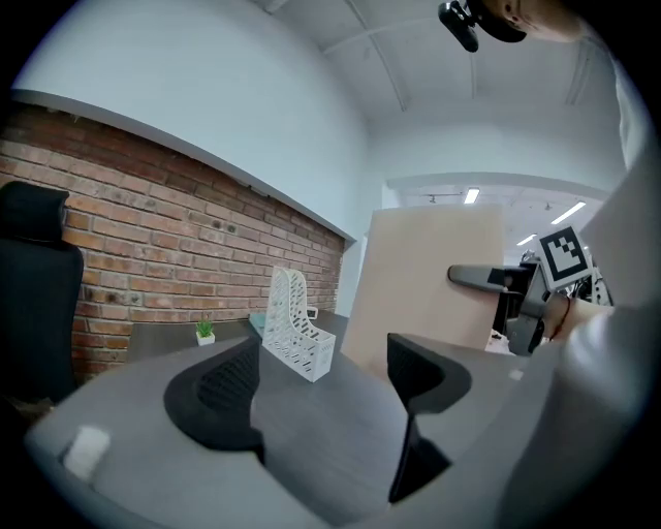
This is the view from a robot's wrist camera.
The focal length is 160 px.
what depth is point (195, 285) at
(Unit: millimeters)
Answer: Around 531 mm
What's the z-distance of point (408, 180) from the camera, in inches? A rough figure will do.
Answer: Around 55 in
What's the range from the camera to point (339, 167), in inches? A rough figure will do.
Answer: Around 44 in
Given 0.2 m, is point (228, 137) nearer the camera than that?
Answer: No
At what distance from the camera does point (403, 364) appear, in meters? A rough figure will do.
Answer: Around 0.07 m
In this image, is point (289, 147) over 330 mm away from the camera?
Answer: Yes
